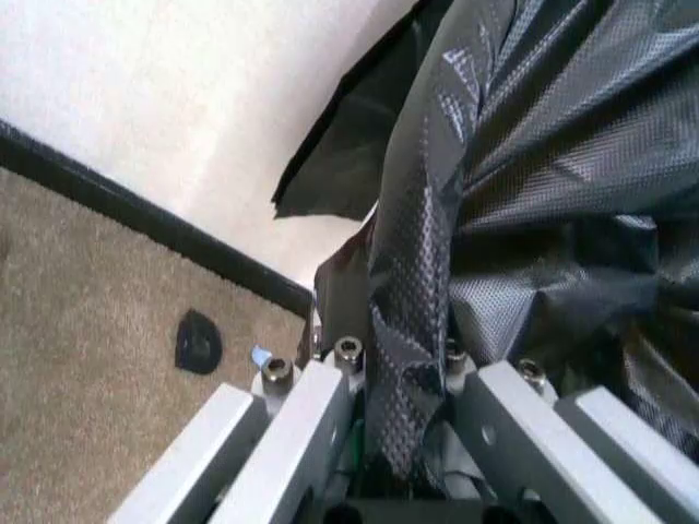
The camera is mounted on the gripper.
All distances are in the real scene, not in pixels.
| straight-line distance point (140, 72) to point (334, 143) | 7.2 in |
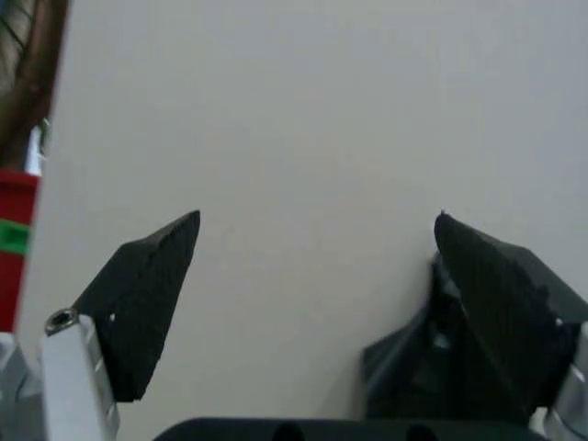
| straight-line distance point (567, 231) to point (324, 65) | 19.6 in |
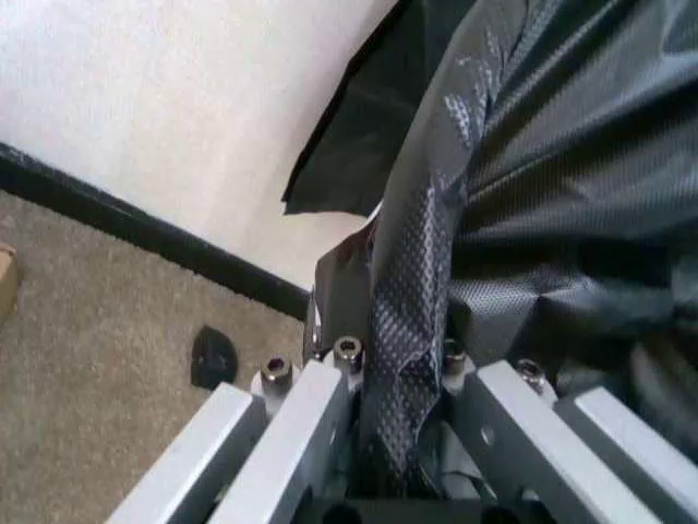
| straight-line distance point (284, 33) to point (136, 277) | 11.4 in |
